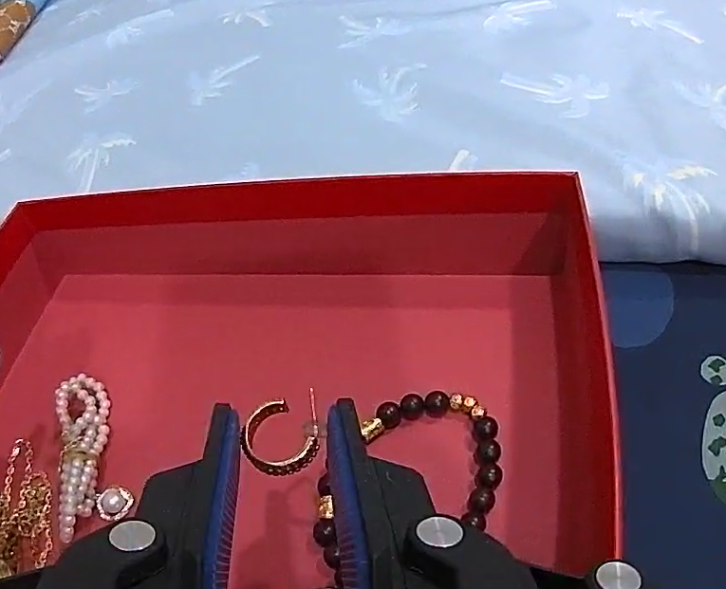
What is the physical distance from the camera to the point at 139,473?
190 mm

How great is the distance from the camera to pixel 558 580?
7.8cm

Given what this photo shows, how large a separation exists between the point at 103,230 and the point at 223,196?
0.203ft

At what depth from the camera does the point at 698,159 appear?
20.4 cm

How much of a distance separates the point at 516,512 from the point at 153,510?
115 millimetres

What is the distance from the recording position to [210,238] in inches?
9.04

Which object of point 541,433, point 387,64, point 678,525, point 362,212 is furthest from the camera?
point 387,64

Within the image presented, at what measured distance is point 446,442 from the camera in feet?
0.60

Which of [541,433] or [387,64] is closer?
[541,433]

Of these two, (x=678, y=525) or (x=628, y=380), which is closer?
(x=678, y=525)

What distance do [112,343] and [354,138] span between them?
0.446ft

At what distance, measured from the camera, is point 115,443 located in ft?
0.65

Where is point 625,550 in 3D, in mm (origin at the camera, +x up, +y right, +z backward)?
(-75, 80, -150)

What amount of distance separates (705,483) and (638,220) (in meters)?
0.10

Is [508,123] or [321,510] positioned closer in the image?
[321,510]

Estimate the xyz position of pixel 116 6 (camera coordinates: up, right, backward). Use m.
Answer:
(0.250, -0.206, -0.431)

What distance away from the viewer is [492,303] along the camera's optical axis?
0.705 feet

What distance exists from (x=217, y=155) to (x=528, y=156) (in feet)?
0.45

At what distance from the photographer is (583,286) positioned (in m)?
0.17

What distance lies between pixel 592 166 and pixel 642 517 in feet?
0.42

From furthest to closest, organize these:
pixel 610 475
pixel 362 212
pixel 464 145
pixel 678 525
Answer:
pixel 464 145 > pixel 362 212 > pixel 678 525 > pixel 610 475

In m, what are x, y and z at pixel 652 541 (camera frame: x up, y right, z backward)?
(-0.073, 0.088, -0.150)

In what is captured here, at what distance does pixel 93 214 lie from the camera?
230mm
